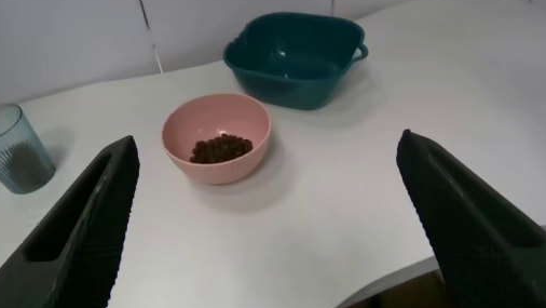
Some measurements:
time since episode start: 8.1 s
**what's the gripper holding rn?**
Nothing, the jaws are open and empty.

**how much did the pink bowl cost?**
Can't tell from a photo.

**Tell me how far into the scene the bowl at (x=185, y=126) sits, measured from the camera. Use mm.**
492 mm

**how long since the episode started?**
It's been 8.1 s since the episode started.

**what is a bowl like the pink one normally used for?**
It's normally used for holding food or small loose items.

